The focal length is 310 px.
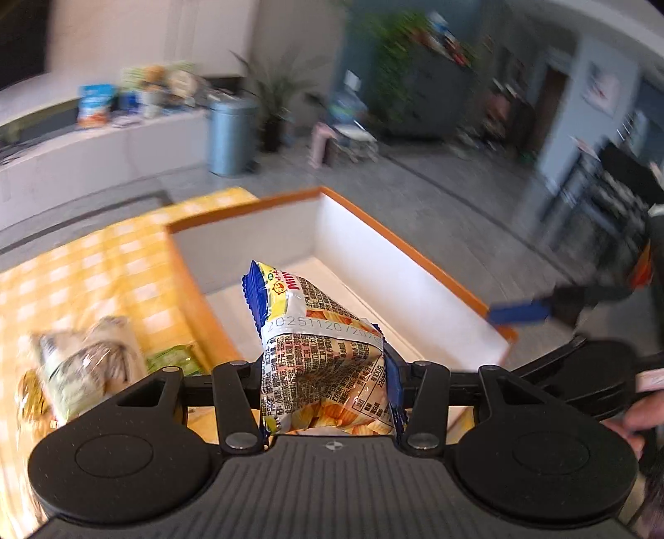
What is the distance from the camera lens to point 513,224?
5.873 feet

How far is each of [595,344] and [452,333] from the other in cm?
18.8

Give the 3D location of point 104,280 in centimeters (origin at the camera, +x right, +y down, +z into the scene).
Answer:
(-30.2, 0.3, 32.9)

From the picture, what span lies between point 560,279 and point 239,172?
185.9 centimetres

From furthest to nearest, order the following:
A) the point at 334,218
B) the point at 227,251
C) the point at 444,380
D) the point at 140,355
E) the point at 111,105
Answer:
the point at 111,105, the point at 334,218, the point at 227,251, the point at 140,355, the point at 444,380

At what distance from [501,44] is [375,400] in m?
4.809

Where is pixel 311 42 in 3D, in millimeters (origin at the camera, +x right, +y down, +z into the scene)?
(-145, -1596, 1650)

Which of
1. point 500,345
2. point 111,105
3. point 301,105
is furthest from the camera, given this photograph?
point 301,105

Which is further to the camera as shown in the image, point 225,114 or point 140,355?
point 225,114

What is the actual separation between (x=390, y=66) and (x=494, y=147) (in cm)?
255.0

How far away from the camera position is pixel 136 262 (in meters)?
0.367

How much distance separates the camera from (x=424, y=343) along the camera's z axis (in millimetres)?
335

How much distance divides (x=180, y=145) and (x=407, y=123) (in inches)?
73.08

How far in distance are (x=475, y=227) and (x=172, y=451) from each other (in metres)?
1.781

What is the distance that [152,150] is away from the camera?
126.5cm

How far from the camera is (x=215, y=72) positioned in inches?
55.84

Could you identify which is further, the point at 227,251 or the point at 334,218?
the point at 334,218

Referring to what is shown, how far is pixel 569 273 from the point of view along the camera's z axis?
150.2 cm

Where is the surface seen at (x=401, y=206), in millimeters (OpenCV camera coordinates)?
(361, -374, 1566)

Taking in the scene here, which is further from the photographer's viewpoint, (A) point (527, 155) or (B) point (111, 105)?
(A) point (527, 155)

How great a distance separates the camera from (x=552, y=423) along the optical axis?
5.5 centimetres

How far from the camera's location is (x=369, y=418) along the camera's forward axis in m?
0.105

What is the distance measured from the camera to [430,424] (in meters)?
0.066
